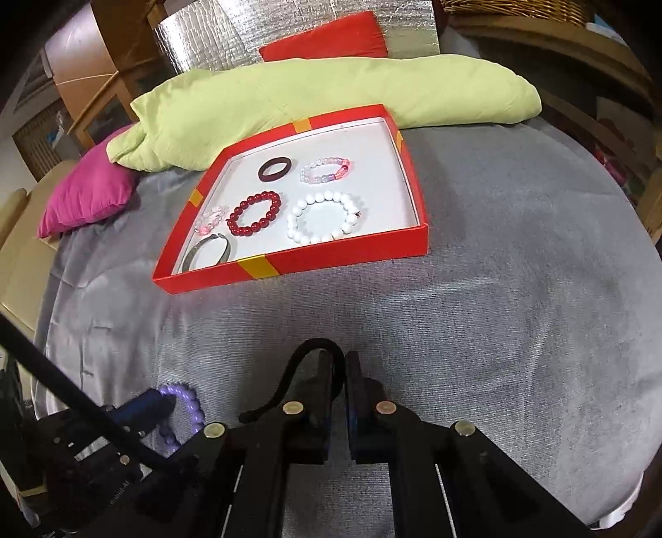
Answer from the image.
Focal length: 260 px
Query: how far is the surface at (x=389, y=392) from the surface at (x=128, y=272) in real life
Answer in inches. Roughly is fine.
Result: Approx. 15 inches
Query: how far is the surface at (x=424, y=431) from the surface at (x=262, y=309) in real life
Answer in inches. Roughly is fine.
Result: Approx. 6 inches
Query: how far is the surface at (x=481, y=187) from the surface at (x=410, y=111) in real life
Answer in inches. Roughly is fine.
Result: Approx. 7 inches
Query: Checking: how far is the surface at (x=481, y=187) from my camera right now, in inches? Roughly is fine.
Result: Approx. 8 inches
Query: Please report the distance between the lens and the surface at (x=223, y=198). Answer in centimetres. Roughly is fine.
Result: Approx. 30 centimetres
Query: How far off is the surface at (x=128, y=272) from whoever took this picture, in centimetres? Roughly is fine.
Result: Approx. 29 centimetres
